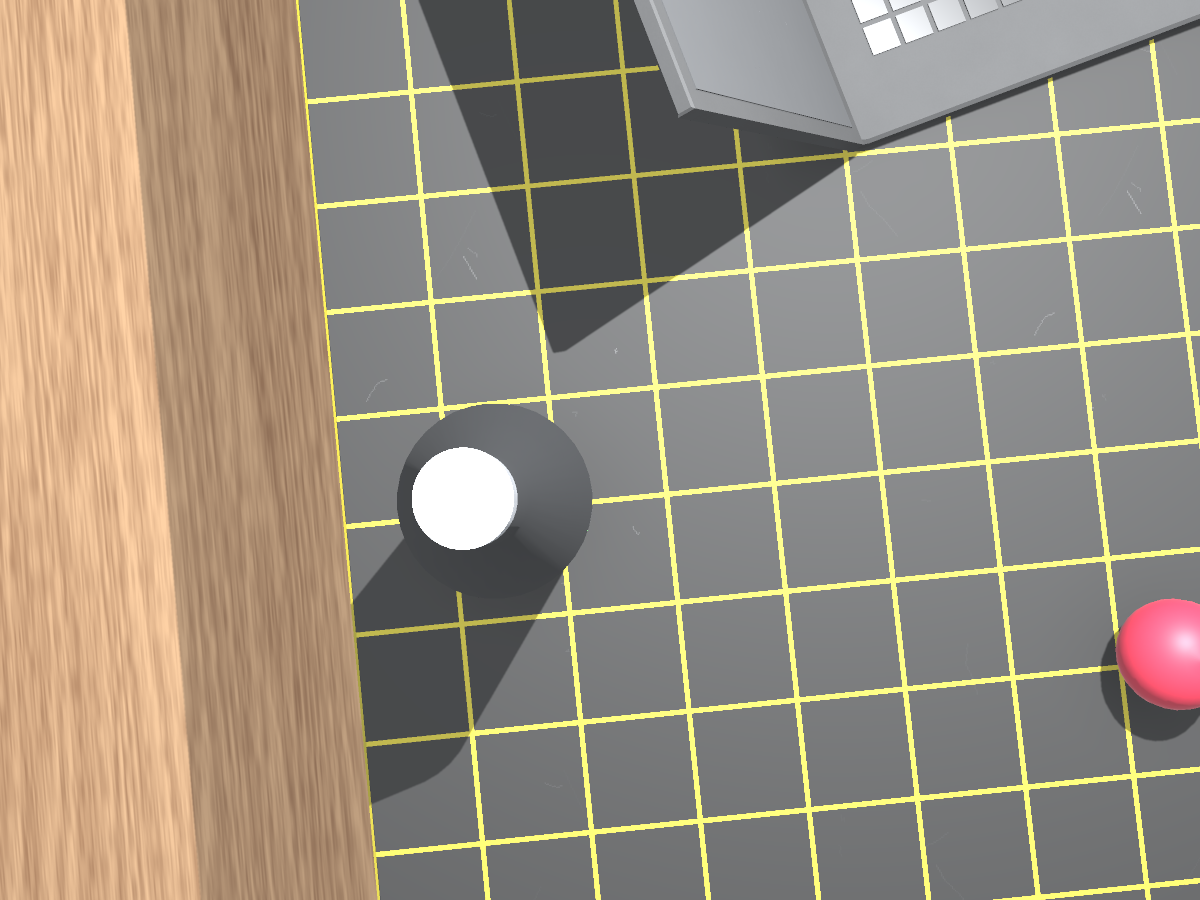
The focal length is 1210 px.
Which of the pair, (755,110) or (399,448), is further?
(399,448)

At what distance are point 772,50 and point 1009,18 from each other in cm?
16.9

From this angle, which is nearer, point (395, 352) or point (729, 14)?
point (729, 14)

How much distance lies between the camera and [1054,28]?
65.7 cm

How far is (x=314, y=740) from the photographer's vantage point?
148.3 centimetres

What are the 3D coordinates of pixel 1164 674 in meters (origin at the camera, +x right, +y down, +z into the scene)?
(0.281, 0.112, 0.603)

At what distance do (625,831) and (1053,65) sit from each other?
0.474 metres

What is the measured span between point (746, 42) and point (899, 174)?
0.515 ft

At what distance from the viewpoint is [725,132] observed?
665mm

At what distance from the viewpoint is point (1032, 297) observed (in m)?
0.662

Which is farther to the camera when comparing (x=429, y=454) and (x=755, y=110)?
(x=755, y=110)

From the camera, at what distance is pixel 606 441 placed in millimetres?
657

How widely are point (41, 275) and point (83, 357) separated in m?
0.116

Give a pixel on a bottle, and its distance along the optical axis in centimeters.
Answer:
(487, 499), 35.4 centimeters

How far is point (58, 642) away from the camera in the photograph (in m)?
1.486

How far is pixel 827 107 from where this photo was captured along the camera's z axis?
61.9 centimetres

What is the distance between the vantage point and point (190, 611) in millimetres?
1489

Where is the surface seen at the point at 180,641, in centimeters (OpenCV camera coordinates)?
(-51.6, 23.6, 148.7)
